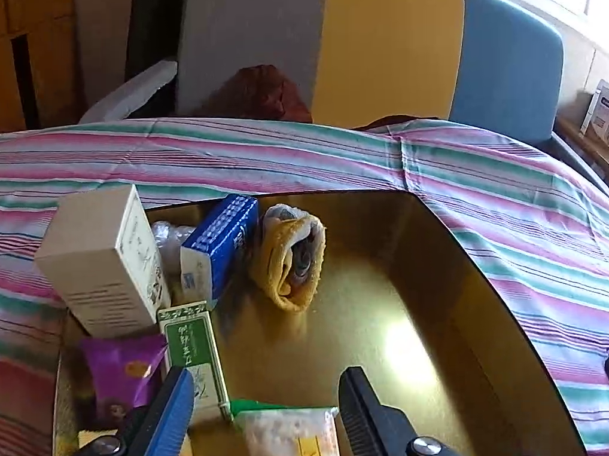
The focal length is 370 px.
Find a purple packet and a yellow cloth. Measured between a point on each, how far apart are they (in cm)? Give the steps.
Purple packet: at (125, 365), depth ≈ 18.4 cm
Yellow cloth: at (271, 265), depth ≈ 23.5 cm
Offset across the image ≈ 9.7 cm
Depth offset = 23.5 − 18.4 = 5.1 cm
Straight-line distance = √(offset across the image² + depth offset²) = √(9.7² + 5.1²) = 11.0 cm
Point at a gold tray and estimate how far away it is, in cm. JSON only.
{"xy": [401, 306], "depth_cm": 27.7}
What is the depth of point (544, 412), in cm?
17.1
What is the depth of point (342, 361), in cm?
24.1
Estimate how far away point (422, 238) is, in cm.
29.7
